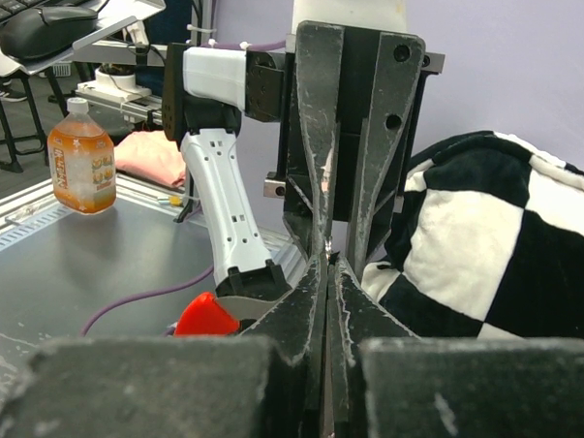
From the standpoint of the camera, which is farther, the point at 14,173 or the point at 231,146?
the point at 14,173

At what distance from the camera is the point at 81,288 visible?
25.38 inches

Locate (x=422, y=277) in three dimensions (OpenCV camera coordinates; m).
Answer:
(0.184, 0.082, 0.573)

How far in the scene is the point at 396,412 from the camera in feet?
0.10

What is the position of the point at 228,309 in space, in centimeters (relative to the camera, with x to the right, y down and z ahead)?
(-6.9, 10.0, 47.2)

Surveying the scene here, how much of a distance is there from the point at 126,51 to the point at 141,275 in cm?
35.4

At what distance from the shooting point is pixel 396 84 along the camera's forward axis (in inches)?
7.27

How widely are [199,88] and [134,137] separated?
26.44 inches

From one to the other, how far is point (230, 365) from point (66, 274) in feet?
2.35

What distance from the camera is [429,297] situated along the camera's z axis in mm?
561

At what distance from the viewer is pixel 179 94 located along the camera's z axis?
51.7cm

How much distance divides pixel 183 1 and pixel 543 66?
0.58 metres

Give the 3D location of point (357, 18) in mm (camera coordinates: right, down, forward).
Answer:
(32, -95, 195)

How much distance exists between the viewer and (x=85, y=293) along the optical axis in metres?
0.64

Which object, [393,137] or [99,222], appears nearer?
[393,137]

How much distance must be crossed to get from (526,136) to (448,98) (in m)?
0.13

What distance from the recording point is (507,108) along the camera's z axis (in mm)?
602

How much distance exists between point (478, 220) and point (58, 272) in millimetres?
617

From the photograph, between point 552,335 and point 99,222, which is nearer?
point 552,335

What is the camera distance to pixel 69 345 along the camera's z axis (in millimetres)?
35

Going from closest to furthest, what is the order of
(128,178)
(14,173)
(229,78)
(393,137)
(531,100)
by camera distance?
(393,137), (229,78), (531,100), (128,178), (14,173)

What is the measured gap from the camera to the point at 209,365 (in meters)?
0.03

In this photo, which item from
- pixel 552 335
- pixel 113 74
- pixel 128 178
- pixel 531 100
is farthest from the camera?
pixel 113 74
